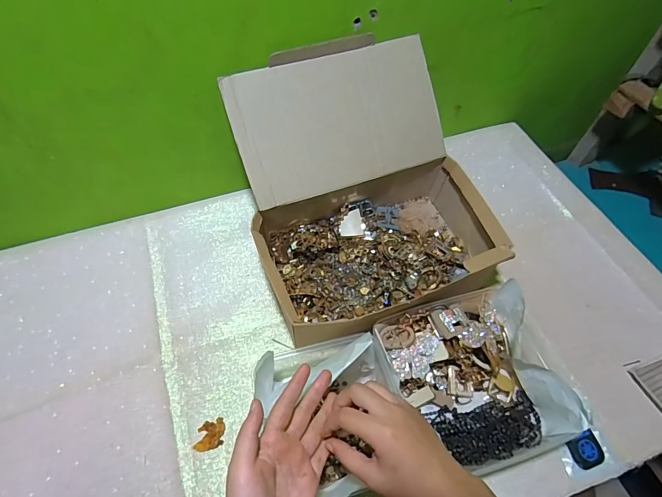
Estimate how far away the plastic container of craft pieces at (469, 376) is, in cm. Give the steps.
Edges: (446, 300), (526, 460)
Actual size ≈ 23.0 cm
Size in pixels = √((526 − 446)² + (460 − 300)²) = 179 px
Focal length ≈ 370 px
Distance = focal length × actual size / size in pixels = 370 × 23.0 / 179 = 47.5 cm
